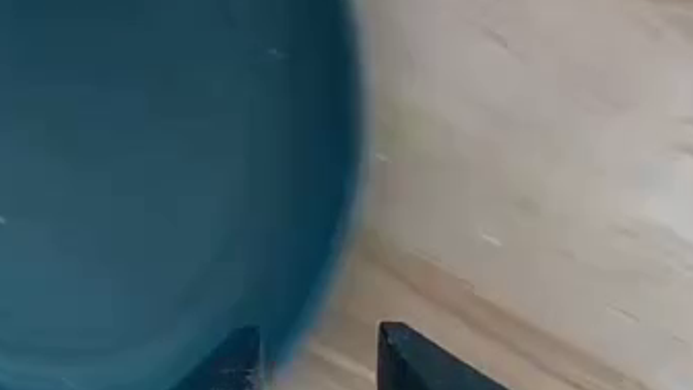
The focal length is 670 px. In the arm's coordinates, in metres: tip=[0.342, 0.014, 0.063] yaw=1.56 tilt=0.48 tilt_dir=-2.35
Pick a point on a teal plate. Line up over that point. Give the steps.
Teal plate: pixel (48, 122)
Spot straight below the gripper: (392, 302)
Gap right in the picture ≈ -0.100 m
Gap up in the picture ≈ 0.050 m
Picture right, in the arm's axes = (cos(yaw), sin(yaw)) = (cos(1.56), sin(1.56)) = (0.011, 1.000)
Picture up, in the arm's axes = (-sin(yaw), cos(yaw)) = (-1.000, 0.011)
Move = gap right × picture right + gap up × picture up = -0.100 × (0.011, 1.000) + 0.050 × (-1.000, 0.011) = (-0.051, -0.099) m
Target = tip + move = (0.342, 0.014) + (-0.051, -0.099) = (0.291, -0.085) m
Distance to move = √((-0.051)² + (-0.099)²) = 0.111 m
Lined up before the move (within 0.02 m)? 0.111 ≥ 0.02, so no
